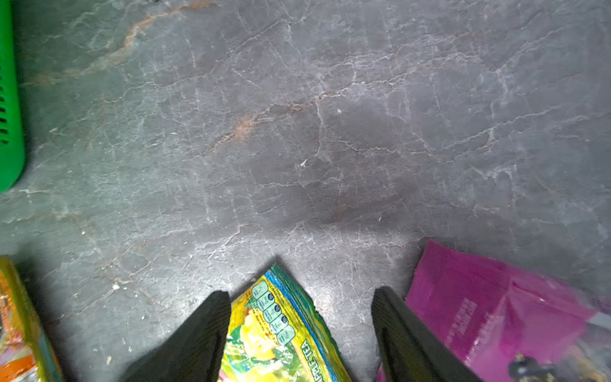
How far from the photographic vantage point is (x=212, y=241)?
0.555 feet

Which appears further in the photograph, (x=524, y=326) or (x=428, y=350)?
(x=524, y=326)

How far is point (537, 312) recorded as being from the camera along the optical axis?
105 millimetres

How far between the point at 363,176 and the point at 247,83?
0.115 meters

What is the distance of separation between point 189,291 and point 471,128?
254mm

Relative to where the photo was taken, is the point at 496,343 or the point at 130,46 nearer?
the point at 496,343

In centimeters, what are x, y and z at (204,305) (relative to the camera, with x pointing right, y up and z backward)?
(-3.8, -4.3, -8.3)

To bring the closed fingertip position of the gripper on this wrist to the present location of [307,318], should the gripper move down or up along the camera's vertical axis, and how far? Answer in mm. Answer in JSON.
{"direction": "down", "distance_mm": 40}

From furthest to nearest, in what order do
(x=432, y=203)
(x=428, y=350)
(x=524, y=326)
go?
(x=432, y=203), (x=524, y=326), (x=428, y=350)

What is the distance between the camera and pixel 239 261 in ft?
0.555

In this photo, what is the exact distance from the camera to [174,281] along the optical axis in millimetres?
169

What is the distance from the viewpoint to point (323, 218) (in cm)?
16.9

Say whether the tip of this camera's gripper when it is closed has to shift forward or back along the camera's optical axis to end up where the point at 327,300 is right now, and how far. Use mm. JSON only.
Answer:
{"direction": "forward", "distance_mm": 73}

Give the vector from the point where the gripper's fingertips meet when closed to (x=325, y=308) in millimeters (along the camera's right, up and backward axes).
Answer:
(19, -40, -73)

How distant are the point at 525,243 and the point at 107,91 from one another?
1.154 feet

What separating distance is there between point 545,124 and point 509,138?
31 mm

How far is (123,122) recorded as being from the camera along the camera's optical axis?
0.171m

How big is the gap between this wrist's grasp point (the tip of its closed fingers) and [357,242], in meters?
0.086

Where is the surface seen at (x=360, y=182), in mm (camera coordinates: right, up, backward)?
(47, 2, -169)

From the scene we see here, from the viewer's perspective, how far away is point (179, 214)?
0.556 feet

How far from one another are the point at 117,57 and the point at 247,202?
0.151 metres

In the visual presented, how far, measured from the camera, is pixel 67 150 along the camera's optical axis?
0.171m

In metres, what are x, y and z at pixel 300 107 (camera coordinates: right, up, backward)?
(0.000, 0.058, -0.170)

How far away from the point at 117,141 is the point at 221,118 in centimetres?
8.5

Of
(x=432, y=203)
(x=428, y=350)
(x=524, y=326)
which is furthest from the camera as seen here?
(x=432, y=203)

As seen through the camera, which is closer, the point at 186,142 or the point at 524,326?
the point at 524,326

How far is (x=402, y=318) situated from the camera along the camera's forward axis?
71 millimetres
